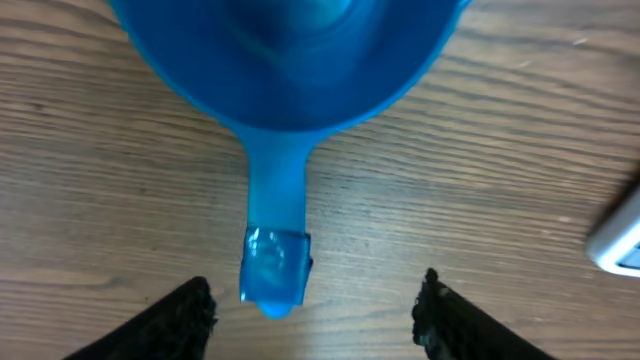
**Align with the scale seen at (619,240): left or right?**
The answer is right.

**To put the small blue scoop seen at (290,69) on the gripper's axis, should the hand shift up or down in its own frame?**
It's up.

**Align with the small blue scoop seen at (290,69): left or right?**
The answer is left.

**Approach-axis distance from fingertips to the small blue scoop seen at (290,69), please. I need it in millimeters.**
Still 58 mm.

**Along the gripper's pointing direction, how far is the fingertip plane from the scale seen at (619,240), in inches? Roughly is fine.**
Approximately 2 in.

